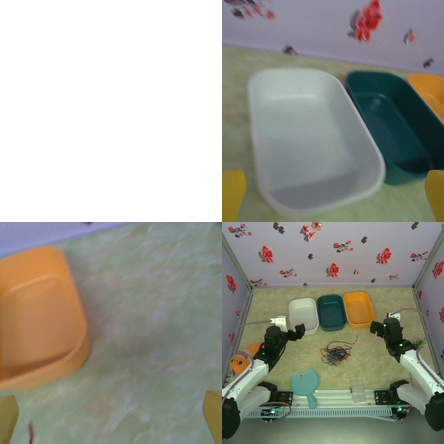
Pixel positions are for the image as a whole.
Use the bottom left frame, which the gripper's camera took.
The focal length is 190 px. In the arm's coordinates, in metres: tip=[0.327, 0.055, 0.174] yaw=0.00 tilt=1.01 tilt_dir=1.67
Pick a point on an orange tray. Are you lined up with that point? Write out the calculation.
Orange tray: at (23, 319)
Spot straight below the gripper: (131, 429)
Offset right in the picture ~ -0.179 m
Offset up in the picture ~ 0.180 m
Picture right, in the arm's axes = (cos(yaw), sin(yaw)) = (cos(0.00), sin(0.00)) = (1.000, 0.000)
Picture up, in the arm's axes = (-sin(yaw), cos(yaw)) = (0.000, 1.000)
Move = offset right * picture right + offset up * picture up = -0.179 * (1.000, 0.000) + 0.180 * (0.000, 1.000) = (-0.179, 0.180) m
Goal = tip + move = (0.327, 0.055) + (-0.179, 0.180) = (0.148, 0.235) m
Distance to move = sqrt((-0.179)**2 + 0.180**2) = 0.254 m
Lined up (within 0.02 m)? 0.254 >= 0.02, so no
